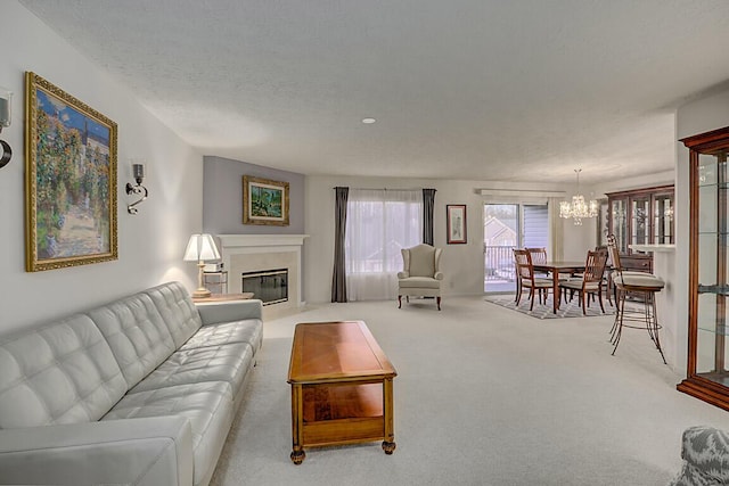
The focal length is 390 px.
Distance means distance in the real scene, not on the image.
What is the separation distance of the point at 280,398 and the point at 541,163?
16.1ft

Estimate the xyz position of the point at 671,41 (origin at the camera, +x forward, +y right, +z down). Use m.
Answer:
(2.13, 1.68, -1.11)

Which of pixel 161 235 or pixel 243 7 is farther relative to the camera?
pixel 161 235

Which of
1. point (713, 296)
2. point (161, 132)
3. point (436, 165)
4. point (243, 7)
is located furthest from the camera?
point (436, 165)

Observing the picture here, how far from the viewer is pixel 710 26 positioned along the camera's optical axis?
1977 millimetres

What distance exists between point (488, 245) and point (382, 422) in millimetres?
6790

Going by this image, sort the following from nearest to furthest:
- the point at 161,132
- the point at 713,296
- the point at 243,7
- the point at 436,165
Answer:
the point at 243,7 → the point at 713,296 → the point at 161,132 → the point at 436,165

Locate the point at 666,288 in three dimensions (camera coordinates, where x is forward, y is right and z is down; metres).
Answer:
(3.57, 2.78, 0.42)

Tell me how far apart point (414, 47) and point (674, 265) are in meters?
2.97

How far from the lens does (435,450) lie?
2.17 metres

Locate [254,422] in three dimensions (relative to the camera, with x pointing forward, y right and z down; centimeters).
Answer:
(251, -71, 116)

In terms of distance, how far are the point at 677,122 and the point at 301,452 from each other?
3860mm

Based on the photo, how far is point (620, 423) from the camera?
8.06 feet

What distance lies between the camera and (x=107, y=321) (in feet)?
7.04

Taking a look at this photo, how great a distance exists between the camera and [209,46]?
2168 mm

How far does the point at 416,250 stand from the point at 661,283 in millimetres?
3724

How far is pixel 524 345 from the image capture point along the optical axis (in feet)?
13.8

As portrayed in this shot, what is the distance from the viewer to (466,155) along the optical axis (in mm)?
5184

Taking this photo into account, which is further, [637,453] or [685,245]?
[685,245]

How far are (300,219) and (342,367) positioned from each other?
4.65m

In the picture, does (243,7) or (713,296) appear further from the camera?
(713,296)

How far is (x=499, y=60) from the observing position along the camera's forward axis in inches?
93.4

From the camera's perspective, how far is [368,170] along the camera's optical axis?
6.28 meters
